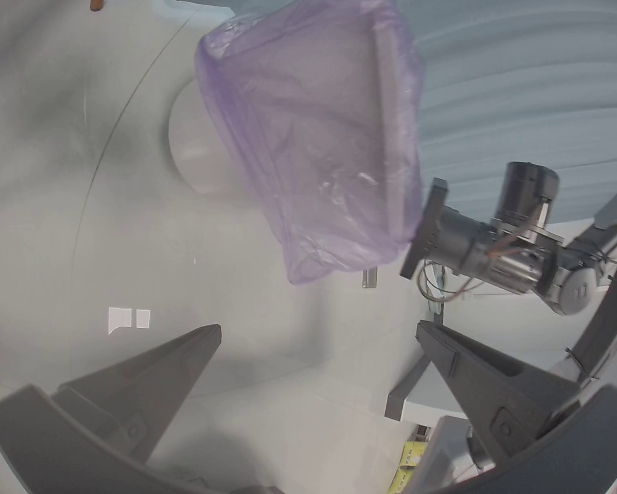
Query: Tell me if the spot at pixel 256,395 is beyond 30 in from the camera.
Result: no
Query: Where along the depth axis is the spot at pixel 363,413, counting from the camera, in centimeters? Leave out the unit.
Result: 77.0
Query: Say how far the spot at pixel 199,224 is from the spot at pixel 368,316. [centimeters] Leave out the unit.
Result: 69.8
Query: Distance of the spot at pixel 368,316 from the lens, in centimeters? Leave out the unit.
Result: 79.5
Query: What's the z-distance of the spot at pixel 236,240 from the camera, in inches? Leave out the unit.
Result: 15.6
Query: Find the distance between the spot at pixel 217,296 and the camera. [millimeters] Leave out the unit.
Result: 367
